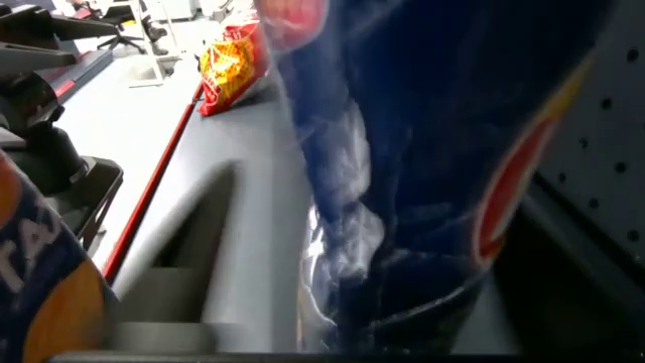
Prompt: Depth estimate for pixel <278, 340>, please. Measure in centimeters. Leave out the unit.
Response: 20.1

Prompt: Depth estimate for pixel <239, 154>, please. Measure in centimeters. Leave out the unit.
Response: 35.7

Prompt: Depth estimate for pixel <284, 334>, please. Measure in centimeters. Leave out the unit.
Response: 20.4

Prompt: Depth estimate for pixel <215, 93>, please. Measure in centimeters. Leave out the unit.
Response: 43.5

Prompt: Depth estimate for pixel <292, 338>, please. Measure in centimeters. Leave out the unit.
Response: 20.1

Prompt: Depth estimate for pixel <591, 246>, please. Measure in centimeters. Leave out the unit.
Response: 19.1

